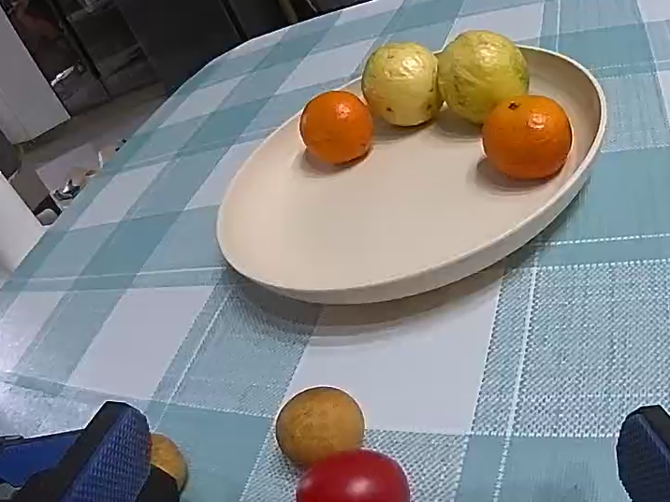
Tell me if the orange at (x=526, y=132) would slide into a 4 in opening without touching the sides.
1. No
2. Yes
2
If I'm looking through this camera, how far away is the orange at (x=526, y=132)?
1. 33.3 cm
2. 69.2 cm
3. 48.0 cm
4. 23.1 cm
4
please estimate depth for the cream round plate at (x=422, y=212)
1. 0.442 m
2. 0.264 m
2
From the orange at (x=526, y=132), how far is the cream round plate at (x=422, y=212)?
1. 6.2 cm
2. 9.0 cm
1
